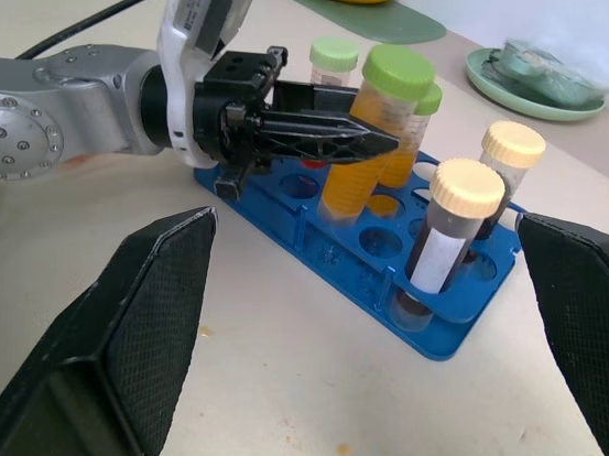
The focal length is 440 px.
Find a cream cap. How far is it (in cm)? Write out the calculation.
Position in the image: (467, 187)
Endpoints: (435, 172), (499, 204)
Size in pixels = √((499 − 435)² + (204 − 172)²) = 72 px
Actual size ≈ 3.3 cm
Distance from the camera = focal length × actual size / size in pixels = 440 × 3.3 / 72 = 20.2 cm
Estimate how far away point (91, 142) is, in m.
0.24
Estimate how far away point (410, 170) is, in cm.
31.1
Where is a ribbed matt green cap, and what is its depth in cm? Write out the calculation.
Position in the image: (395, 71)
Endpoints: (369, 55), (429, 88)
Size in pixels = √((429 − 369)² + (88 − 55)²) = 68 px
Actual size ≈ 3.7 cm
Distance from the camera = focal length × actual size / size in pixels = 440 × 3.7 / 68 = 23.9 cm
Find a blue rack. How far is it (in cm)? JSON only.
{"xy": [361, 258], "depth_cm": 26.4}
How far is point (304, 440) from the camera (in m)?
0.22
